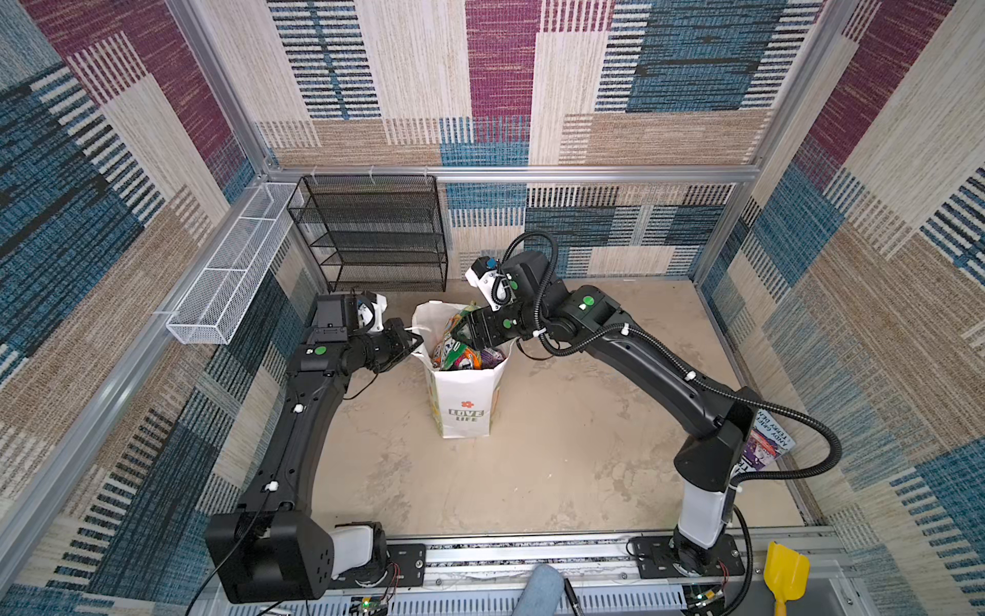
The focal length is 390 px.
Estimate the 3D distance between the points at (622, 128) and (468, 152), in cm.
36.9
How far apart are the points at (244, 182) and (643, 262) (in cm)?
111.7
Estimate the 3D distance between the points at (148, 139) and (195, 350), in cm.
36.6
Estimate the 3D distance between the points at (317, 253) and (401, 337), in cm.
65.3
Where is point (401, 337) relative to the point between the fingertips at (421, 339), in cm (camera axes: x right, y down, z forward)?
-1.5, -0.9, -10.2
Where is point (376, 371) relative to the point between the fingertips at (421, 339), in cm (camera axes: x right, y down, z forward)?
-7.1, 5.6, -6.6
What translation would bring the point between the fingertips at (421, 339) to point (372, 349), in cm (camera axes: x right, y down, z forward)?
-5.6, 1.1, -13.4
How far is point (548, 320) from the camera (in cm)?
54.3
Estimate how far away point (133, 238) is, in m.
0.609
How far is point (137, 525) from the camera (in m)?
0.605
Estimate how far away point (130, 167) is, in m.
0.607
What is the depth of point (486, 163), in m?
0.977
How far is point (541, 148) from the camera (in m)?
0.951
